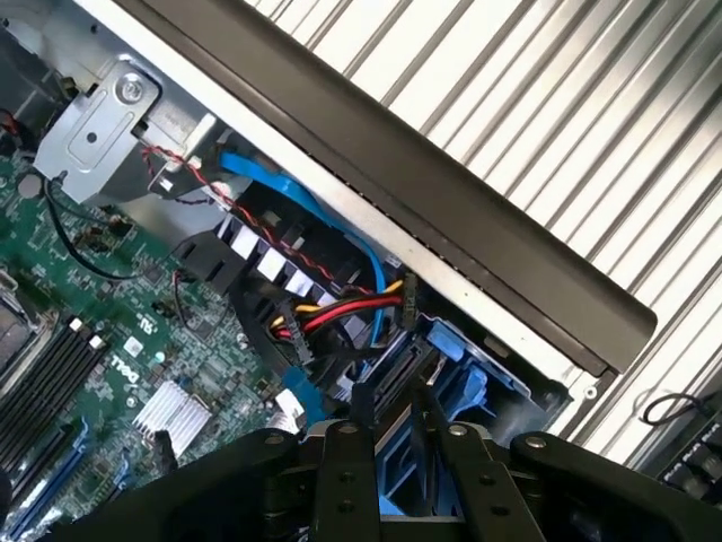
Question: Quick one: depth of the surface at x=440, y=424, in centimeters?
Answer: 11.8

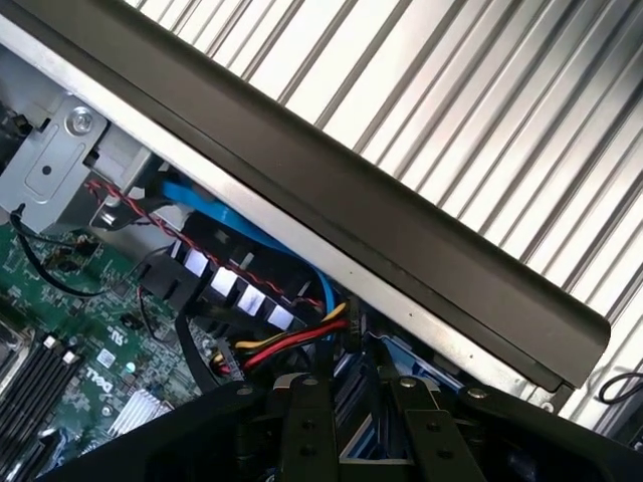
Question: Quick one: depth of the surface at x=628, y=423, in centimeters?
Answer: 30.0

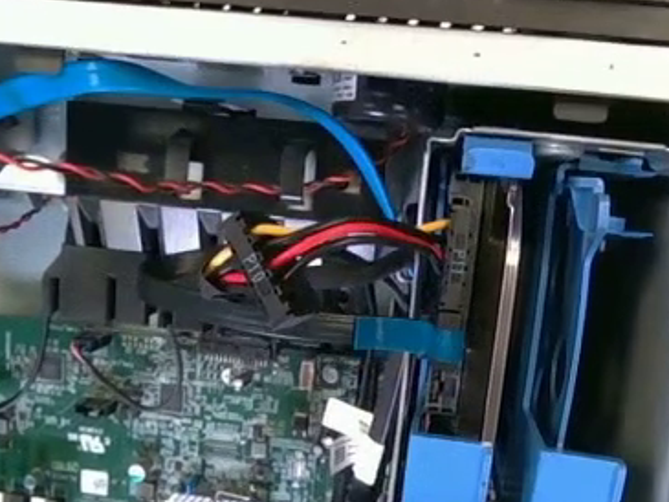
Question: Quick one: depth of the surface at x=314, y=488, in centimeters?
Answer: 32.7

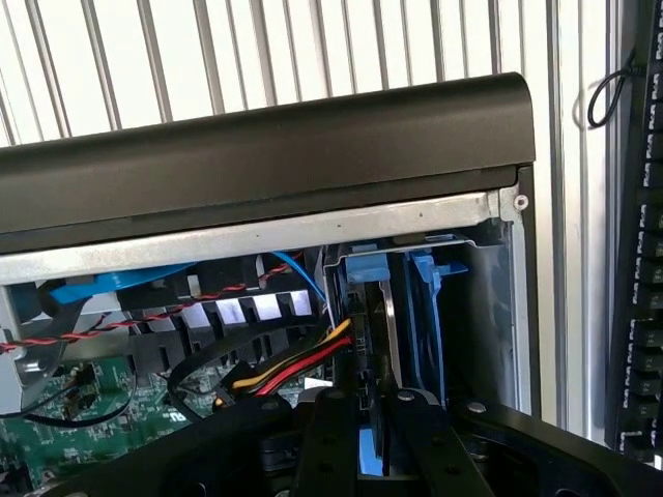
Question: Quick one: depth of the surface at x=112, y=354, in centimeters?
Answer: 32.9

